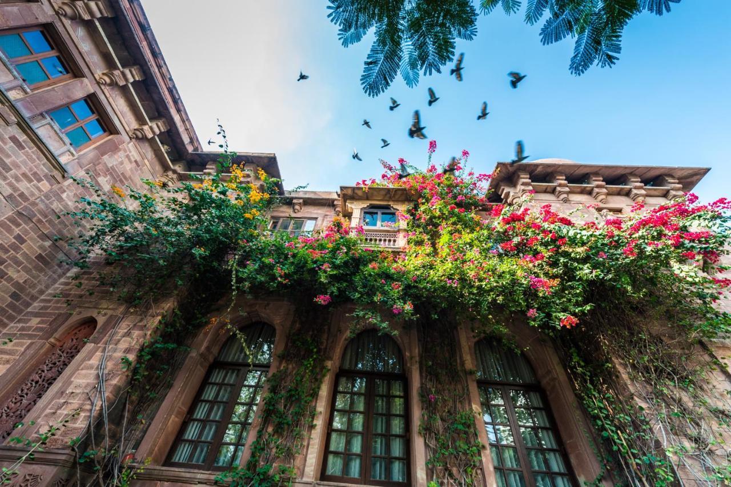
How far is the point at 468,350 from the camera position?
612cm

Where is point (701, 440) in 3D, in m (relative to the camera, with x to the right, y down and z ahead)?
(5.14, 3.01, 4.32)

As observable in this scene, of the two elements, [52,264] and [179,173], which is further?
[179,173]

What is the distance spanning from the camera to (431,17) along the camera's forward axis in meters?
2.10

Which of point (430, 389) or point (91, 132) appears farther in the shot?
point (91, 132)

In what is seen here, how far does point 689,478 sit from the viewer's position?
402cm

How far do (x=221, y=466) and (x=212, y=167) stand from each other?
28.3 ft

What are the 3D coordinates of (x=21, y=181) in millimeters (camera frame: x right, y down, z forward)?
(-6558, -1183, 5395)

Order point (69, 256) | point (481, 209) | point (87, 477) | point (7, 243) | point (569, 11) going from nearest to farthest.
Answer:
point (569, 11), point (87, 477), point (7, 243), point (69, 256), point (481, 209)

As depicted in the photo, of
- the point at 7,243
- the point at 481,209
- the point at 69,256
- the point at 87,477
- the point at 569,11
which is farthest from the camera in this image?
the point at 481,209

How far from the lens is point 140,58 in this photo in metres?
7.88

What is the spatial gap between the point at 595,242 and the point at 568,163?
16.4 feet

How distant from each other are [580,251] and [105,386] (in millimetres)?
8634

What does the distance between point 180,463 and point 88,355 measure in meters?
2.49

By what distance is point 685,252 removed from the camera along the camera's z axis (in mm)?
4938

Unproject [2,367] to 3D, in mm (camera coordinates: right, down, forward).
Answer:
(-6407, 2193, 4988)

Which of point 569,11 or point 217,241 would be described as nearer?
point 569,11

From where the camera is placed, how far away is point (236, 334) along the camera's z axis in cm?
662

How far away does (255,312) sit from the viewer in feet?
22.0

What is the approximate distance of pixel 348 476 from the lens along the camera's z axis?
15.6ft

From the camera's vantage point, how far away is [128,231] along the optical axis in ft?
20.3

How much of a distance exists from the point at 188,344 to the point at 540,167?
1091cm

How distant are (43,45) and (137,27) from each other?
222cm
